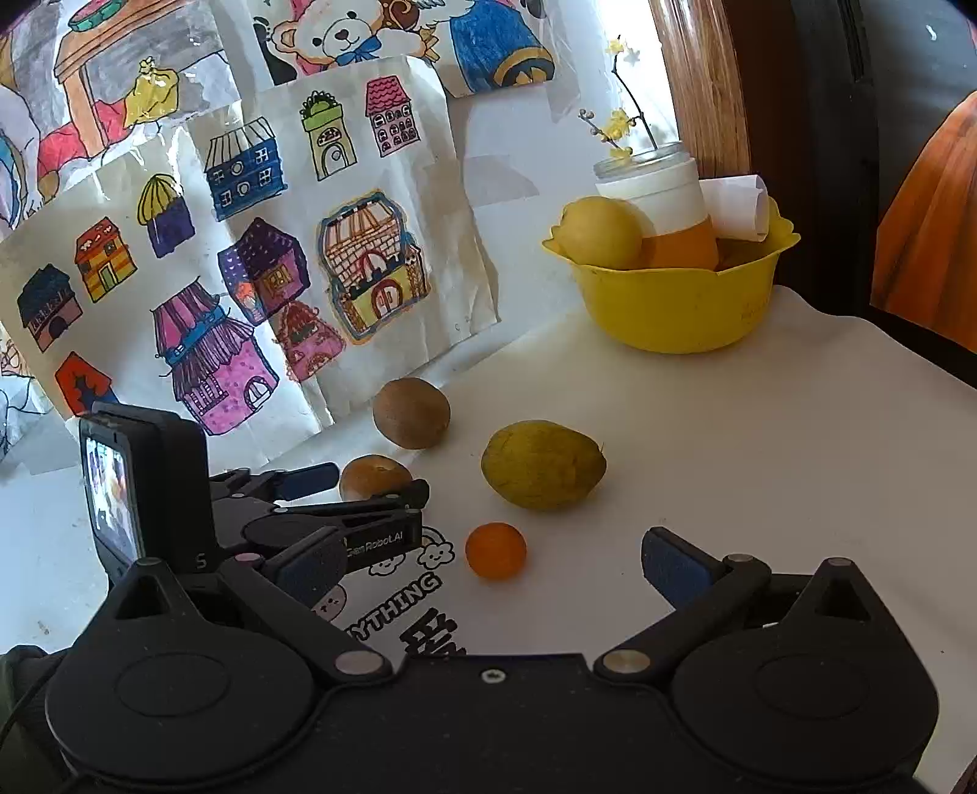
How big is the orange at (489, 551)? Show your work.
Real size ≈ 3.4 cm
Edges: (465, 551), (526, 551)
Size in the image = 526 − 465 = 61 px
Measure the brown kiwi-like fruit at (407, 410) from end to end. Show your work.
Real size ≈ 6.1 cm
Edges: (378, 392), (444, 433)
Size in the image = √((444 − 378)² + (433 − 392)²) = 78 px
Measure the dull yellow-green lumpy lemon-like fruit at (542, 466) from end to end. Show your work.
Real size ≈ 6.7 cm
Edges: (488, 444), (594, 487)
Size in the image = √((594 − 488)² + (487 − 444)²) = 114 px
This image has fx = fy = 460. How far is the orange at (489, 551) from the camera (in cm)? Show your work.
Depth = focal length × real size / size in the image = 460 × 3.4 / 61 = 25.6 cm
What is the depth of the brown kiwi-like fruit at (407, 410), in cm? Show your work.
Depth = focal length × real size / size in the image = 460 × 6.1 / 78 = 36.0 cm
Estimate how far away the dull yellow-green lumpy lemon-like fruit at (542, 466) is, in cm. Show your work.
Depth = focal length × real size / size in the image = 460 × 6.7 / 114 = 27.0 cm
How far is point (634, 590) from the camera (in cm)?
22.5
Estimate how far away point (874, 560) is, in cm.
18.1
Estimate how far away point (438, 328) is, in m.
0.387
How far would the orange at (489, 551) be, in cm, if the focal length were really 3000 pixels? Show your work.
Depth = focal length × real size / size in the image = 3000 × 3.4 / 61 = 167.2 cm
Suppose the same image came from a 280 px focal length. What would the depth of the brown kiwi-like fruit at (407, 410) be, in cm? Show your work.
Depth = focal length × real size / size in the image = 280 × 6.1 / 78 = 21.9 cm
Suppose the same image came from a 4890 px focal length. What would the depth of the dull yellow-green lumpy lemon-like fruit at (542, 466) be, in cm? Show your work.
Depth = focal length × real size / size in the image = 4890 × 6.7 / 114 = 287.4 cm
